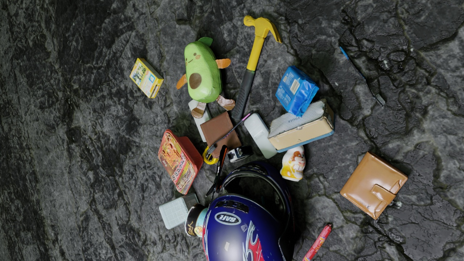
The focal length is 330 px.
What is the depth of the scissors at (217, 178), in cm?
97.2
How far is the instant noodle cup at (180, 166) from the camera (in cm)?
111.0
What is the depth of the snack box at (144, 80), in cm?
123.2
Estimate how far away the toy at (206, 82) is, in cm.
103.7
